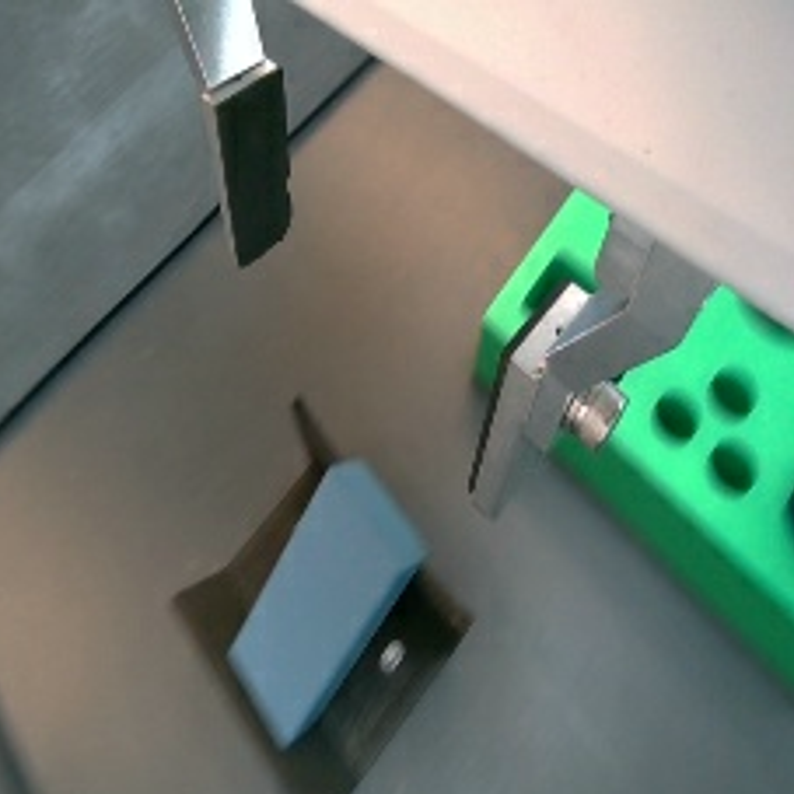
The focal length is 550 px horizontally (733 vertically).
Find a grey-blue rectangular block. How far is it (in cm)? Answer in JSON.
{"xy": [355, 550], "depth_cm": 24.6}
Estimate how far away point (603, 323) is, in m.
0.09
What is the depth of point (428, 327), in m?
0.37
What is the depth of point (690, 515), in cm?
27.2
